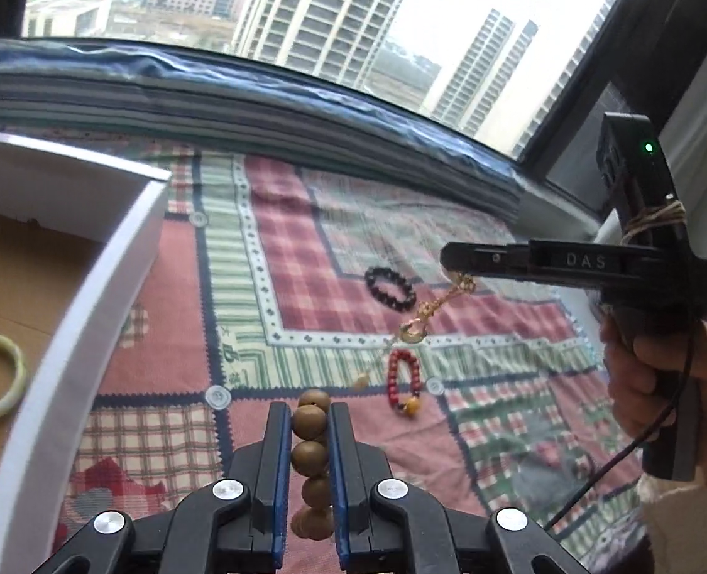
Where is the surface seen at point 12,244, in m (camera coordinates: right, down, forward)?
(-0.359, -0.055, 0.295)

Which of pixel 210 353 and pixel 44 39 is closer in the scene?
pixel 210 353

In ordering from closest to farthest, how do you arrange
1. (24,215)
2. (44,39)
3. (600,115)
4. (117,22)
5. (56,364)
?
(56,364) < (24,215) < (44,39) < (117,22) < (600,115)

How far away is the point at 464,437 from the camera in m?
0.40

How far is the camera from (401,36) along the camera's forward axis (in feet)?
2.33

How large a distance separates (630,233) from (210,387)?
33.4cm

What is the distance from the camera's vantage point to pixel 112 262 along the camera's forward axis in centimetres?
23.5

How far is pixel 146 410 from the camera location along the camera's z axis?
0.881 feet

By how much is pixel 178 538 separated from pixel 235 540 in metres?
0.01

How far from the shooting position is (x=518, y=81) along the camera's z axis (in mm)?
863

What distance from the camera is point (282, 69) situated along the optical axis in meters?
0.66

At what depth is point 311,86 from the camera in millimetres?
649

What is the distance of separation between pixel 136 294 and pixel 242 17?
58.4cm

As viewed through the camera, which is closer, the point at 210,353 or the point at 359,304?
the point at 210,353

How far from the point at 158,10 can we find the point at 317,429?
0.77 meters

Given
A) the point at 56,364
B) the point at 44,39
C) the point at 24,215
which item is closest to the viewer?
the point at 56,364

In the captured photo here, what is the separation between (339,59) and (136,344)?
689 mm

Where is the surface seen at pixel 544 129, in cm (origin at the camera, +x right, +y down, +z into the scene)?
(56.7, -46.2, 97.2)

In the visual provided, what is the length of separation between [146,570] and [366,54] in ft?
2.85

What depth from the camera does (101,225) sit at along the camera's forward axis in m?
0.34

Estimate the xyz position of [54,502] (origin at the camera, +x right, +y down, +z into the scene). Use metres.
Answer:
(-0.197, 0.144, 0.172)

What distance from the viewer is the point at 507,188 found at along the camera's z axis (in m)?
0.89

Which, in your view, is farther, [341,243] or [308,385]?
[341,243]
